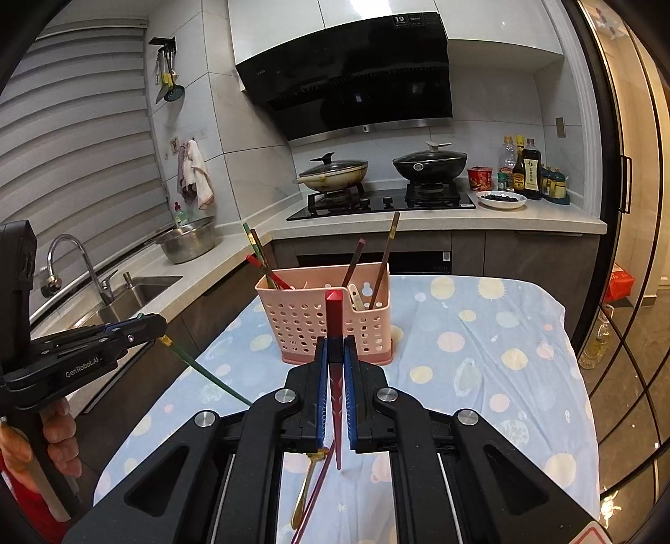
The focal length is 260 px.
Question: What's the depth of the dark red chopstick at column 316, row 490 in this frame?
A. 46.4 cm
B. 22.1 cm
Answer: B.

Question: How distant is the tablecloth at column 482, row 360 from the point at column 312, row 481?
A. 29.5 cm
B. 62.4 cm
C. 132.1 cm
D. 13.9 cm
Answer: A.

Question: Estimate how far from the lens the tablecloth at column 482, row 360 is.
A. 34.1 cm
B. 68.3 cm
Answer: A.

